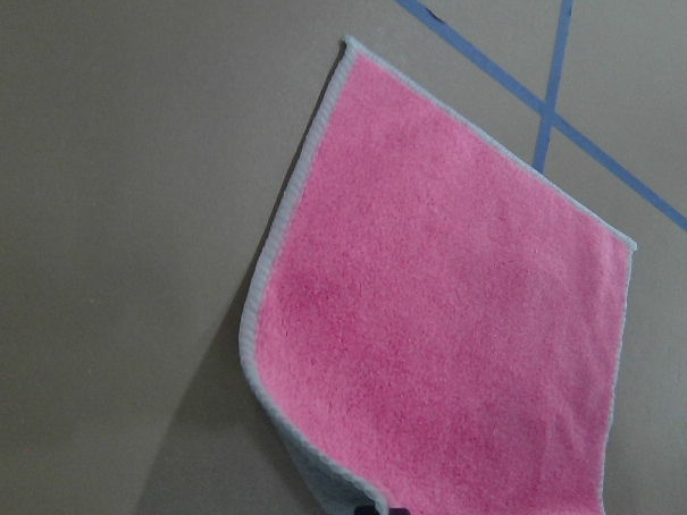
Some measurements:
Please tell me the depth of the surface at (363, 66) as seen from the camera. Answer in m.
Close to 0.259m.
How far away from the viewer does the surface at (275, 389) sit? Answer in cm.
Estimated at 21.7cm.
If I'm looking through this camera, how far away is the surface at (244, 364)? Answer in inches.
Close to 8.3in.
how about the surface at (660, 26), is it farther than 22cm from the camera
Yes.
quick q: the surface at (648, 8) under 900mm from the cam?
Yes.
